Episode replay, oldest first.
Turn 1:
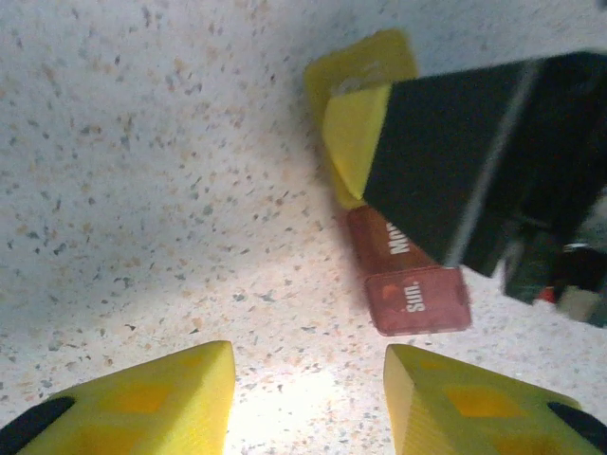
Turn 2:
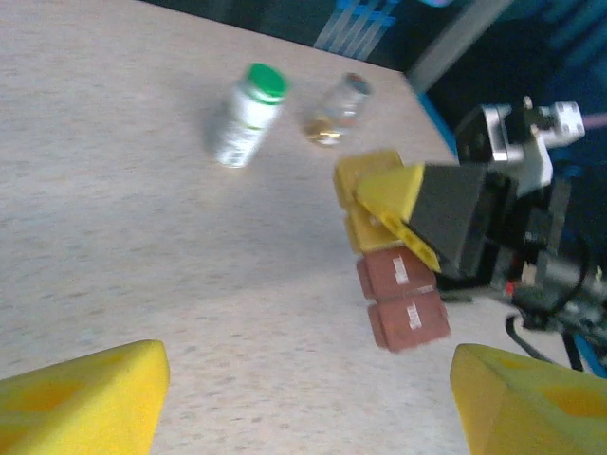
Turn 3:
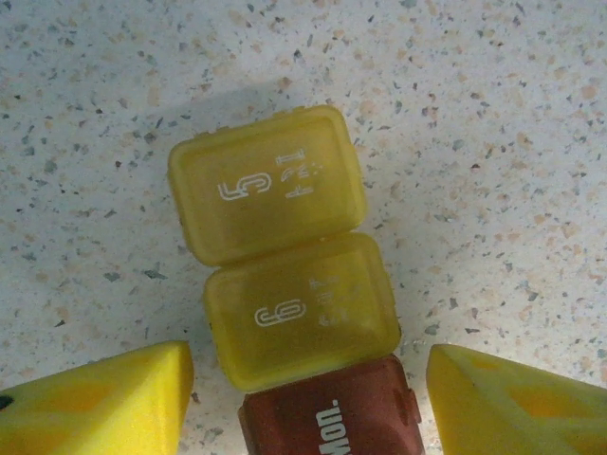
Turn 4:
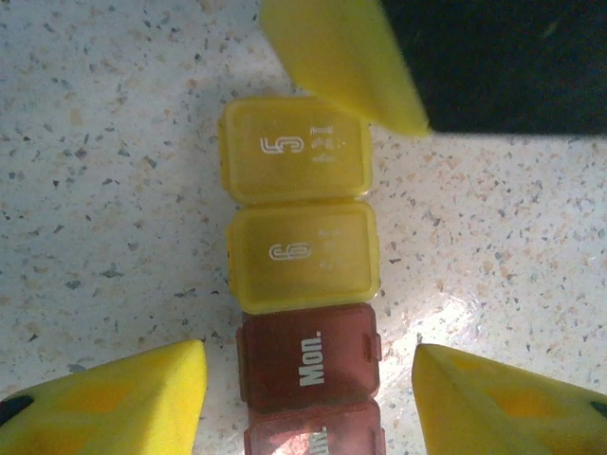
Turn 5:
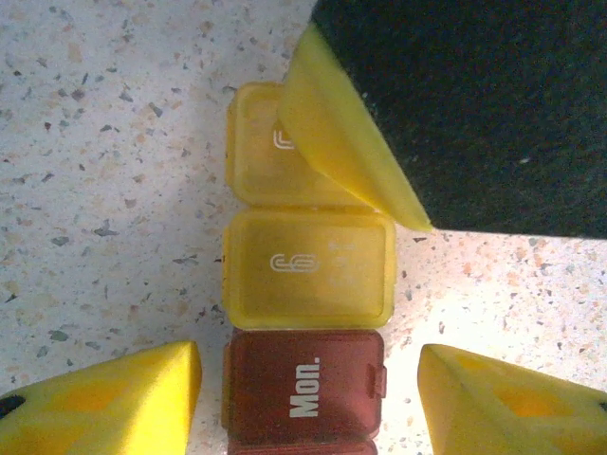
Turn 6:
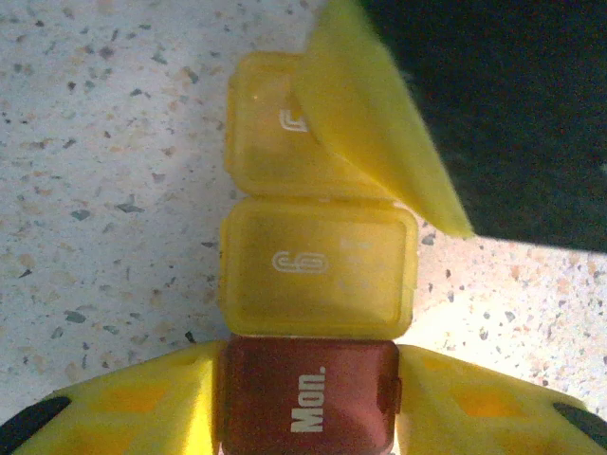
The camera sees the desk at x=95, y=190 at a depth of 0.093 meters.
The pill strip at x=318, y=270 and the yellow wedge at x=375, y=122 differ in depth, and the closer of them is the yellow wedge.
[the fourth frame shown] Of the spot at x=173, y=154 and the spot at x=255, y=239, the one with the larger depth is the spot at x=173, y=154.
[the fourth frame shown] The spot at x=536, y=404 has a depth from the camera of 0.067 meters.
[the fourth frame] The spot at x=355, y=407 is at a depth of 0.107 meters.
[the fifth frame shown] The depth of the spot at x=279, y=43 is 0.109 meters.
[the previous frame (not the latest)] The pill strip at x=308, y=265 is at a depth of 0.090 meters.
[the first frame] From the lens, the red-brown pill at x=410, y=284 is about 0.147 meters away.
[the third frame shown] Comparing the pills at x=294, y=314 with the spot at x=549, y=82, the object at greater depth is the spot at x=549, y=82.
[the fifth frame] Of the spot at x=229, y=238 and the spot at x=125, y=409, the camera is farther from the spot at x=229, y=238.
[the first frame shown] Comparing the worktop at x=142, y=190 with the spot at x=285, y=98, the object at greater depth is the spot at x=285, y=98.
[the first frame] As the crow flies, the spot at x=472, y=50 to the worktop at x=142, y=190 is 0.192 meters.
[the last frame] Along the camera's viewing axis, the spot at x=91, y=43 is 0.090 meters out.
